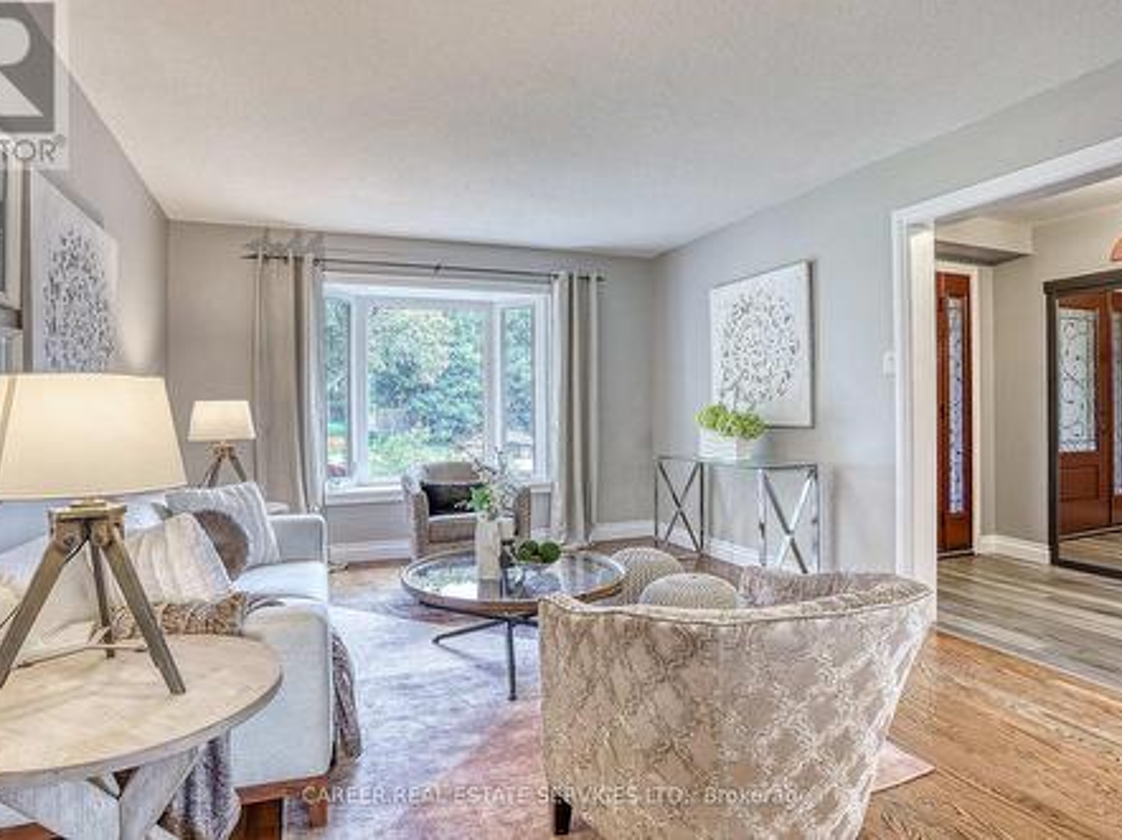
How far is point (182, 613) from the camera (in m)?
1.70
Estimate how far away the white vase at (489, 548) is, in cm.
289.8
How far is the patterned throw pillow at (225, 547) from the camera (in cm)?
275.4
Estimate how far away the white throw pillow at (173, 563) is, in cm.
193.9
